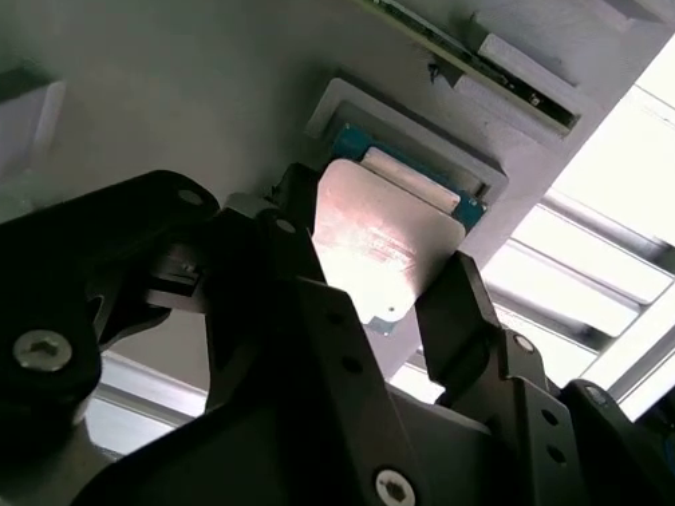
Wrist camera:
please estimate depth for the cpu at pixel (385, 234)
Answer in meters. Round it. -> Around 0.14m.
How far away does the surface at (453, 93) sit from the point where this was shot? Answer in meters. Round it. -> Around 0.15m.
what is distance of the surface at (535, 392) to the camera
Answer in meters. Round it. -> Around 0.10m.
